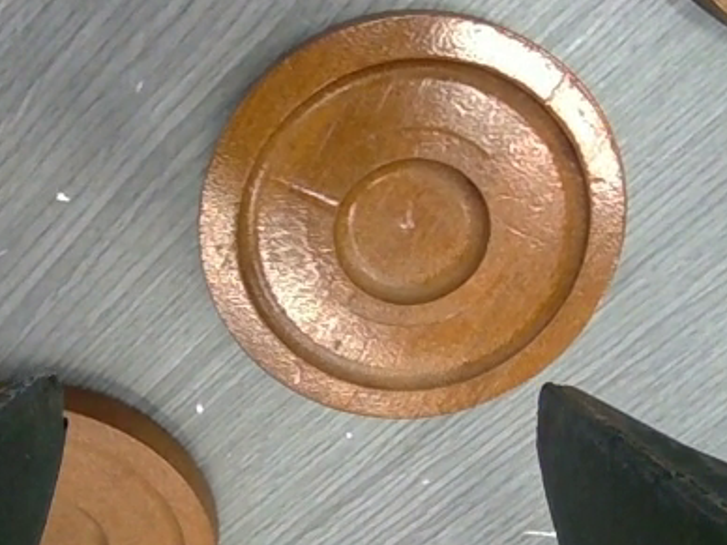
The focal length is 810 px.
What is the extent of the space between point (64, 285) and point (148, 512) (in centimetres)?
7.4

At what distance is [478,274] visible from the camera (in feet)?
0.72

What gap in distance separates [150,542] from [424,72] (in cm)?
16.2

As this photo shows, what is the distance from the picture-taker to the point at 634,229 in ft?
0.74

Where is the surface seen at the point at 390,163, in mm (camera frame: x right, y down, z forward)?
(7, -27, 207)

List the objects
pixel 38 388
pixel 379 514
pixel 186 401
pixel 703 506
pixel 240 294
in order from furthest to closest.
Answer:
pixel 379 514 → pixel 186 401 → pixel 240 294 → pixel 38 388 → pixel 703 506

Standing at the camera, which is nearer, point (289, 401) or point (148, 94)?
point (148, 94)

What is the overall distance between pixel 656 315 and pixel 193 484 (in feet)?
0.47

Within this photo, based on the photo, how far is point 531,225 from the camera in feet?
0.70

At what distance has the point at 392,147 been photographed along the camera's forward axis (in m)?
0.20

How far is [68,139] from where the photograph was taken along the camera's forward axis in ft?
0.67

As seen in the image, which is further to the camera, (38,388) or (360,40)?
(360,40)

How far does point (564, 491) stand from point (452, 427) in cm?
11.6

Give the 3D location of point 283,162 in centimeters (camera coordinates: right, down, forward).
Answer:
(-2.0, -2.7, 20.2)

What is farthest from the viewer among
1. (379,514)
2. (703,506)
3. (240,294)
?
(379,514)

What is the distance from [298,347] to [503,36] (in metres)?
0.10

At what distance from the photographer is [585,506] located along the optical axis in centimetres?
12.3

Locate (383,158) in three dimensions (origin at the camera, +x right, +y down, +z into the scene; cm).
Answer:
(0.5, -2.8, 20.5)

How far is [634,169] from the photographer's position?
0.721 feet

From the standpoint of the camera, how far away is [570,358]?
0.24 meters

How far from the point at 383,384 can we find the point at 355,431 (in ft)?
0.08

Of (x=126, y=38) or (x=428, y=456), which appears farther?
(x=428, y=456)

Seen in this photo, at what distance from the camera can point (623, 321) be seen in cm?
23.8
